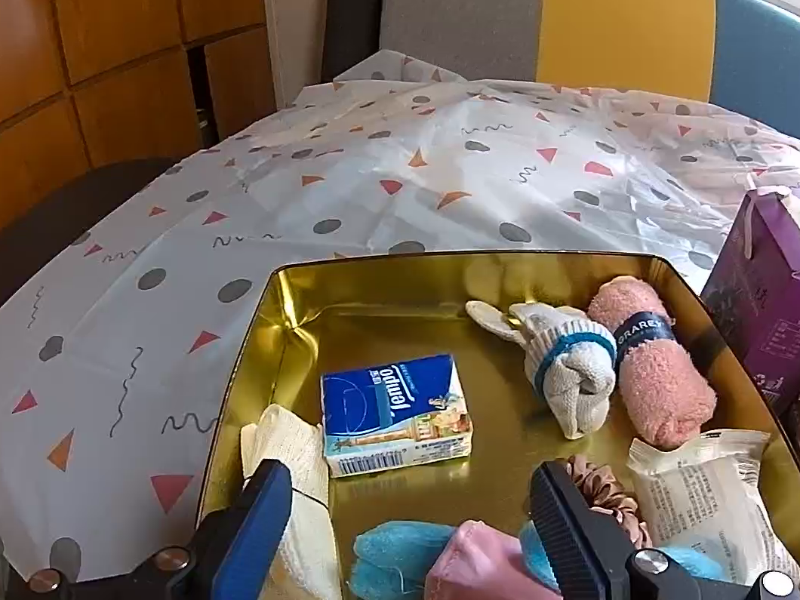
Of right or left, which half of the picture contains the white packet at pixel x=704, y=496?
right
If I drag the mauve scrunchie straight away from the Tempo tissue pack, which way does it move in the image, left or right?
right
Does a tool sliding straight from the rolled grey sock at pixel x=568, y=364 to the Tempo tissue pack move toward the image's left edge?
yes
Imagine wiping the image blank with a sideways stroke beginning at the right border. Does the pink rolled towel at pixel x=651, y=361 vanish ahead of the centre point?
yes
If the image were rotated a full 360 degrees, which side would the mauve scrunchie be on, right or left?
right
